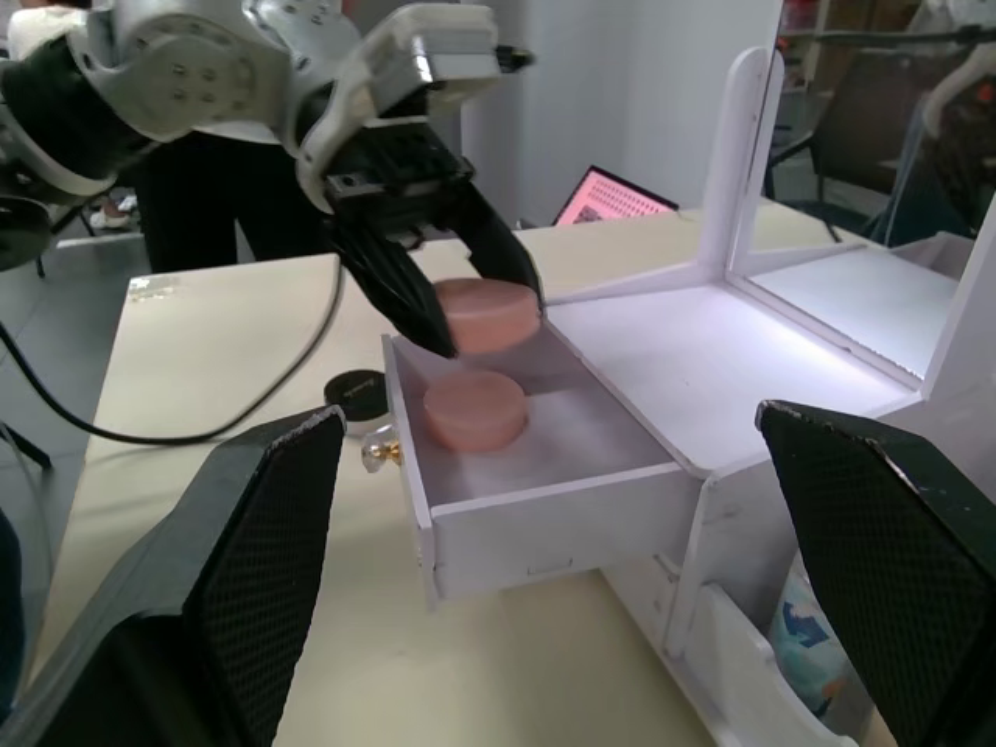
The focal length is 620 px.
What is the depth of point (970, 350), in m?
0.232
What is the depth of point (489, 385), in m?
0.311
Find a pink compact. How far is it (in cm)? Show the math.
Position in the image: (475, 408)
Endpoints: (425, 411), (526, 411)
Apparent span = 526 - 425 = 101 px
Actual span ≈ 4.8 cm
Depth = focal length × actual span / apparent span = 620 × 4.8 / 101 = 29.5 cm
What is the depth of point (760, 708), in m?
0.215
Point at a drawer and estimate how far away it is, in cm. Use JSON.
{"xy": [585, 494], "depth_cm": 21.6}
